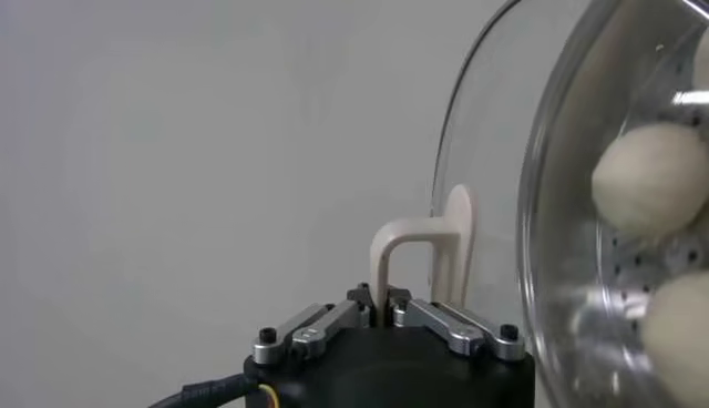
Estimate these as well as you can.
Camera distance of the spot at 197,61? 50.0 cm.
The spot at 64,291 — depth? 60.1 cm.
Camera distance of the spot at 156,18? 49.3 cm.
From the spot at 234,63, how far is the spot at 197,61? 5.3 cm.
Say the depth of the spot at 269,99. 49.9 cm.
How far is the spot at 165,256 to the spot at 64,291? 20.2 cm.
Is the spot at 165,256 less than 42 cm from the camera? No.
